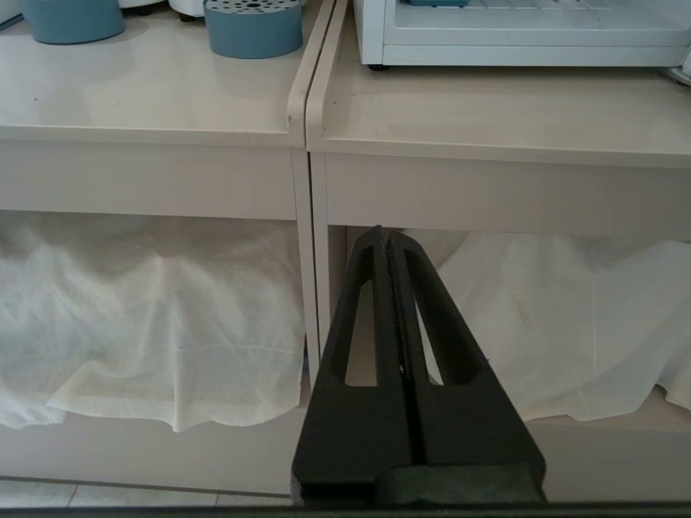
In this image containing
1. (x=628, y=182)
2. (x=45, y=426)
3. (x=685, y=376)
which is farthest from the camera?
(x=45, y=426)

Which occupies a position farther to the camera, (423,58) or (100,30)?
(100,30)

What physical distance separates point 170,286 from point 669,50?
695mm

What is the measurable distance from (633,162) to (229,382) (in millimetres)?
628

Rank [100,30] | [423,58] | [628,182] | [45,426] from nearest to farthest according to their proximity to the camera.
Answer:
[628,182], [423,58], [100,30], [45,426]

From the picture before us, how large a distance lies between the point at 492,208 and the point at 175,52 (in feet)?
1.392

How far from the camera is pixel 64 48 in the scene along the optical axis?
58.5cm

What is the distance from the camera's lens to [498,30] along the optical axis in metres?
0.491

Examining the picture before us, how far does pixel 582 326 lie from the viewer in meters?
0.690

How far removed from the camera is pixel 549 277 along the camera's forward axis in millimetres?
654

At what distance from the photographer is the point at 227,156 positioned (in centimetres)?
44.0

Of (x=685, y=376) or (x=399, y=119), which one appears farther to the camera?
(x=685, y=376)

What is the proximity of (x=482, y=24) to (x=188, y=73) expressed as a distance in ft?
1.061

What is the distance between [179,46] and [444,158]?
0.385m

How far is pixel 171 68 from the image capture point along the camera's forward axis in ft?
1.756

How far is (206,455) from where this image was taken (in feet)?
2.925

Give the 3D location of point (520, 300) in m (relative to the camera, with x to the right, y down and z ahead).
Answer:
(0.253, 0.059, 0.678)

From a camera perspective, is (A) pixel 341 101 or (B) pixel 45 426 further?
(B) pixel 45 426

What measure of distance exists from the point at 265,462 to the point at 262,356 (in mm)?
276

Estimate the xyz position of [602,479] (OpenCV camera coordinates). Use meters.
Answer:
(0.480, 0.413, 0.868)

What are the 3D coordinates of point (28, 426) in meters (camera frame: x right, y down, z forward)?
(-0.581, 0.308, 0.851)

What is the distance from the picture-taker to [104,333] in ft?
2.468

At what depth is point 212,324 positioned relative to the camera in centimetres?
73.1
